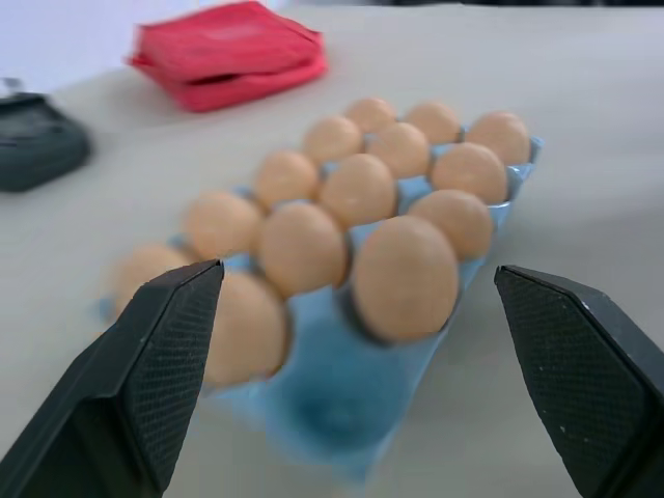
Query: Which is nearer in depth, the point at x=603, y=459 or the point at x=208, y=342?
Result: The point at x=603, y=459.
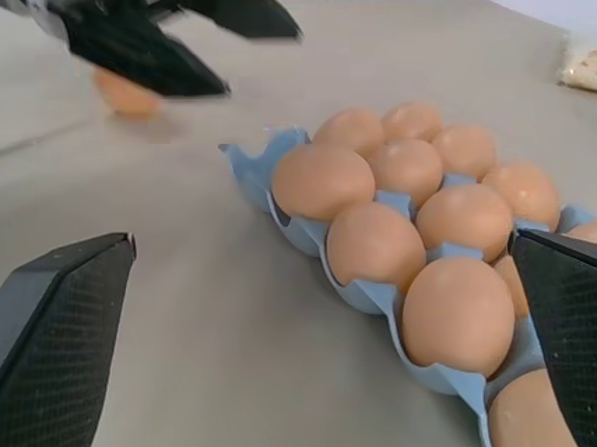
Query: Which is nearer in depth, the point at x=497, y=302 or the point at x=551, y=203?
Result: The point at x=497, y=302.
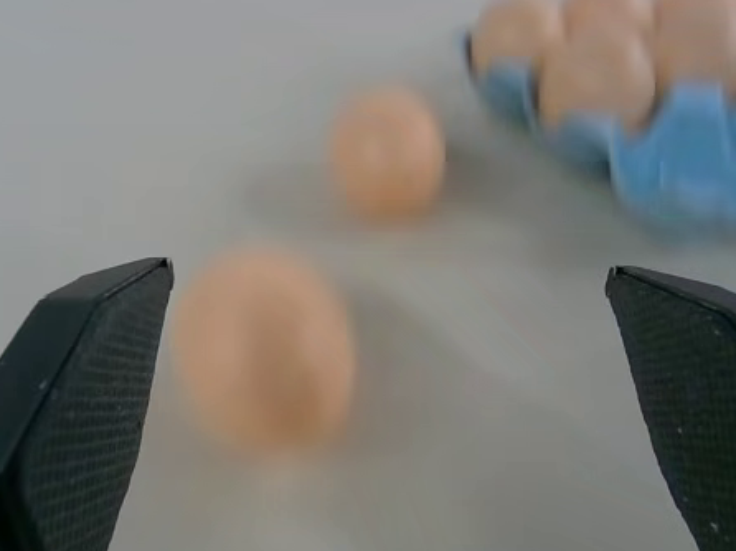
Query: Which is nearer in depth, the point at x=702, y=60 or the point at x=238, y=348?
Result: The point at x=238, y=348.
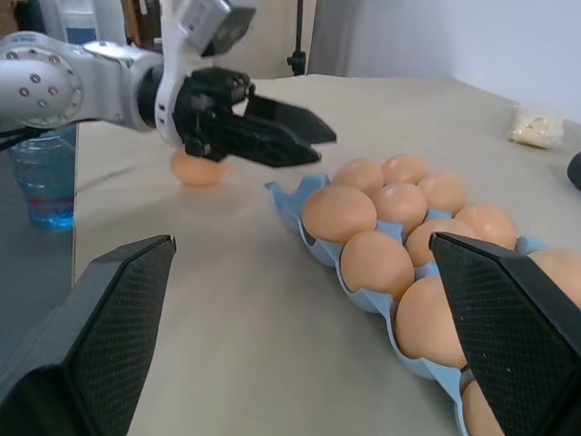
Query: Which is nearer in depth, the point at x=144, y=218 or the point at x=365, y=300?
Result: The point at x=365, y=300.
